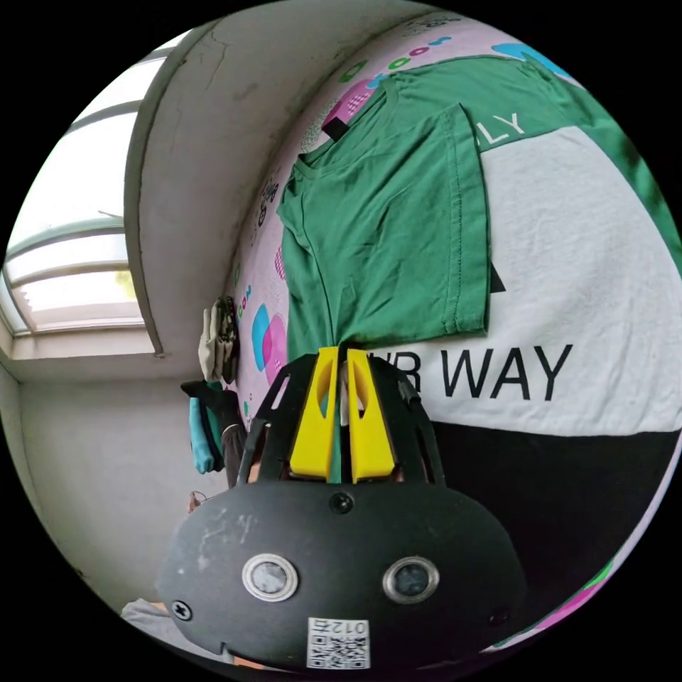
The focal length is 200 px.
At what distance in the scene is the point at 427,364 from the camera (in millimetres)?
123

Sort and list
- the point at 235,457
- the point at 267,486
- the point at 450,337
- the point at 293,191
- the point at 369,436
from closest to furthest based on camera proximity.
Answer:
the point at 267,486 → the point at 369,436 → the point at 450,337 → the point at 293,191 → the point at 235,457

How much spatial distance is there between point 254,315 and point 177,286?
1.941 feet

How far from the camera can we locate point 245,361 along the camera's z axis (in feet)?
1.64

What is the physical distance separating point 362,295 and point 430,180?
103 mm

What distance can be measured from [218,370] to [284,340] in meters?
0.43

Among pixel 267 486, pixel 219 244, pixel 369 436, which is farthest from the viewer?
pixel 219 244

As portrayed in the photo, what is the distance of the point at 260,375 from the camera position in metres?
0.40

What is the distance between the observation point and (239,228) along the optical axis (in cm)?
57.1

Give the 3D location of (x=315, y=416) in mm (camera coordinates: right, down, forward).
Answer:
(-10, 27, 75)

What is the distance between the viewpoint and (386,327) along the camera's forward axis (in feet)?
0.45

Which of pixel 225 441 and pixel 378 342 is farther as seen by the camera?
pixel 225 441

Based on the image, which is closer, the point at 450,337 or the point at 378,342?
the point at 450,337

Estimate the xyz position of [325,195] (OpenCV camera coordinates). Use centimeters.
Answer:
(-2.0, -17.6, 19.3)

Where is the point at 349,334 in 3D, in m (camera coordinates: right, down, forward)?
(0.005, -0.010, 0.160)

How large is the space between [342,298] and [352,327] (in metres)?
0.03

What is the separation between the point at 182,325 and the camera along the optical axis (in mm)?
870

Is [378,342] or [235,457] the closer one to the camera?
[378,342]

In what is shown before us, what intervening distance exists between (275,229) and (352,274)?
269 mm

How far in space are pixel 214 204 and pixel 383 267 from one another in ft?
2.14

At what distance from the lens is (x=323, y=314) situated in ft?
0.63

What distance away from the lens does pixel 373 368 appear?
0.331 ft

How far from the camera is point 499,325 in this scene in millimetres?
87
